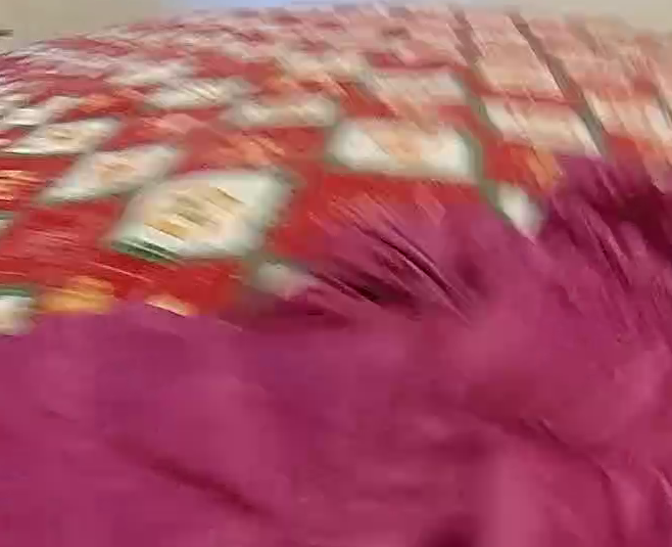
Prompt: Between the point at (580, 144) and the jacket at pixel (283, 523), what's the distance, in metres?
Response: 0.388 m

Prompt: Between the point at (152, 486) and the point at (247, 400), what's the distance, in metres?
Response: 0.035 m

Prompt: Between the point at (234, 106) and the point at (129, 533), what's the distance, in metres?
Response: 0.444 m

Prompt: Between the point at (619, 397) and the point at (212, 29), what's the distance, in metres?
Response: 0.925 m

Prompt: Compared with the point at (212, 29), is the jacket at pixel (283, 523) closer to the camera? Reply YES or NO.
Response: YES

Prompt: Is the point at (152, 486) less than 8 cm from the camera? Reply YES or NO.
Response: NO

